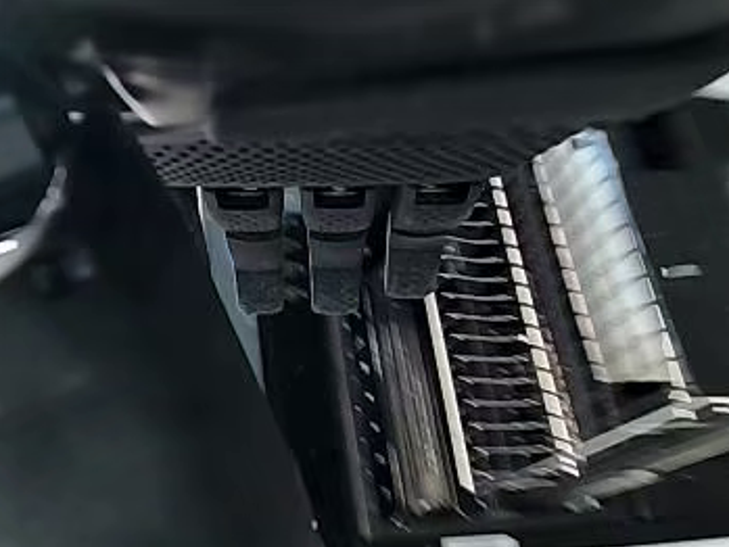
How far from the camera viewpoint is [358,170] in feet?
0.301

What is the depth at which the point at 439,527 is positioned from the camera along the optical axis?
19.25 inches

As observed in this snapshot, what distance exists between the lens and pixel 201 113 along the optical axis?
0.060 meters

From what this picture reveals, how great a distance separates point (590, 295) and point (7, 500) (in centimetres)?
63.7

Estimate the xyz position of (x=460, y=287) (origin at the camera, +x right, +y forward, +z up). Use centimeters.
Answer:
(9.0, 61.7, -1.5)

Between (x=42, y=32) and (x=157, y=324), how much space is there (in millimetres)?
24

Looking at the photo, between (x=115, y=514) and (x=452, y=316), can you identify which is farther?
(x=452, y=316)

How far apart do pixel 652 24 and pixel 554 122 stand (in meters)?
0.014

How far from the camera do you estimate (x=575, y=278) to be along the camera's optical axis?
0.638m

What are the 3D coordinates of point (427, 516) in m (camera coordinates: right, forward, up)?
(0.050, 0.492, -0.194)

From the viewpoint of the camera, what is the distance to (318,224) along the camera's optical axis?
0.149m

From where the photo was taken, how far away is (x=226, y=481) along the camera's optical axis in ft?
0.196

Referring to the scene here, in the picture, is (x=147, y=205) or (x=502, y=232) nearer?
(x=147, y=205)

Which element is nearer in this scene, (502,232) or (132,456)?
(132,456)

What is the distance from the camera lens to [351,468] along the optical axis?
49.5 cm

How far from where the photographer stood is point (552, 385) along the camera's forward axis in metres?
0.575

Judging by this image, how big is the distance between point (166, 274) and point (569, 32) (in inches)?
1.51

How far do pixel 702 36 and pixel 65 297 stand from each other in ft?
0.181

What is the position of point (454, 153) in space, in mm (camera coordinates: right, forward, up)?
(11, 87, 15)

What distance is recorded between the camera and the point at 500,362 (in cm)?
58.1

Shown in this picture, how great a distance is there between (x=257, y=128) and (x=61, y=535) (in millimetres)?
42
